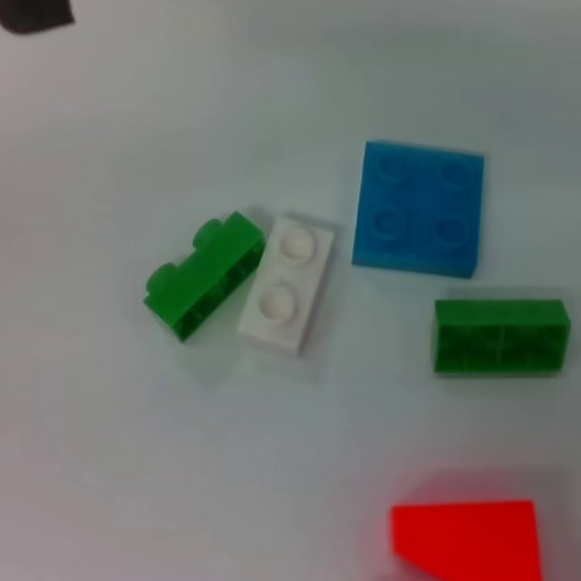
For my lab report, what is the width of the blue block at (420, 205)? [inches] Just the number.
1.2
Given the blue block at (420, 205) and the red block at (469, 544), return the one farther from the camera.
blue block
